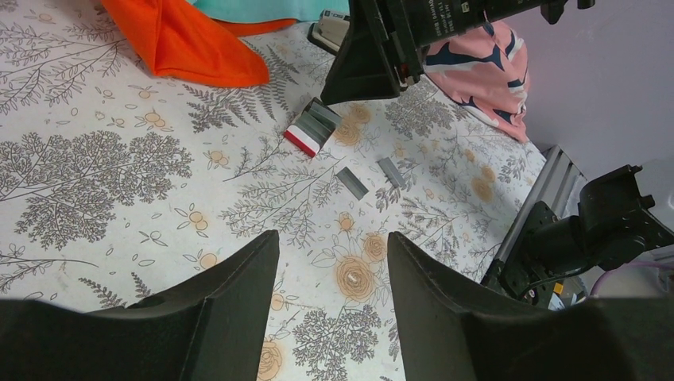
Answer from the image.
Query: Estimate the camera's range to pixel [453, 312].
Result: Seen from the camera, pixel [453, 312] lies at a depth of 67 millimetres.
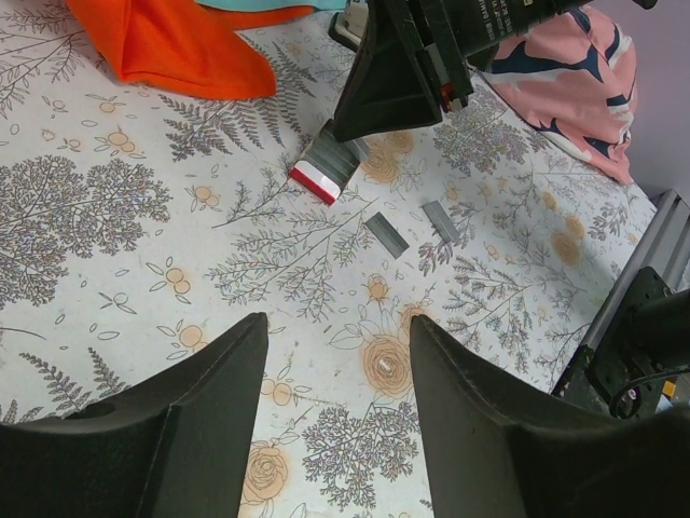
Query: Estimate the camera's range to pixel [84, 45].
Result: Seen from the camera, pixel [84, 45] lies at a depth of 303 millimetres.
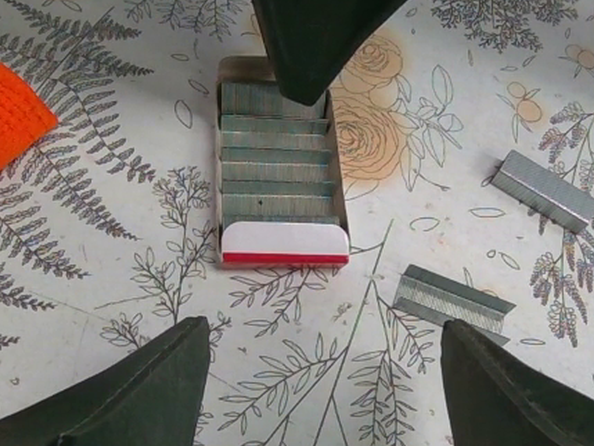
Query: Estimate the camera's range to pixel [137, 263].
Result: Seen from the camera, pixel [137, 263] lies at a depth of 180 millimetres.
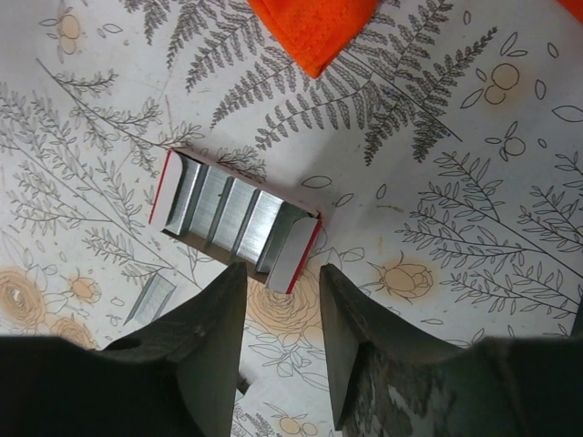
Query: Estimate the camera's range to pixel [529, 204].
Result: Seen from the camera, pixel [529, 204] lies at a depth of 144 millimetres.
